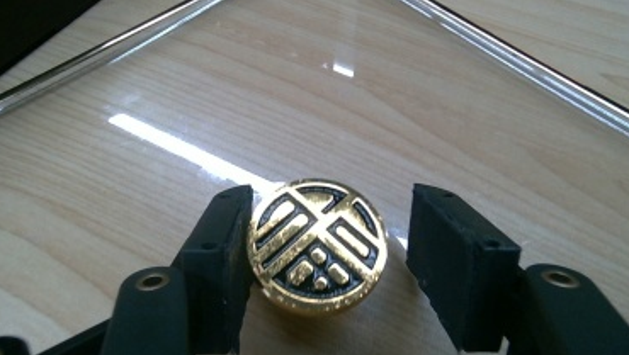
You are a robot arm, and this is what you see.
Between the point at (320,65) and the round gold-and-black knob @ (315,245), the distance is 9.9 centimetres.
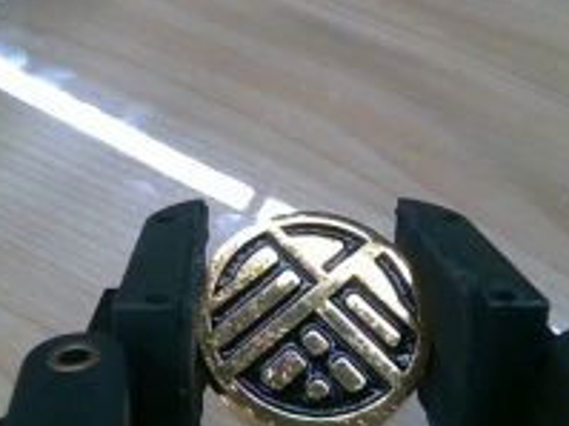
Between the lid @ (530,78) and the round gold-and-black knob @ (313,327), the distance is 16.1 centimetres.
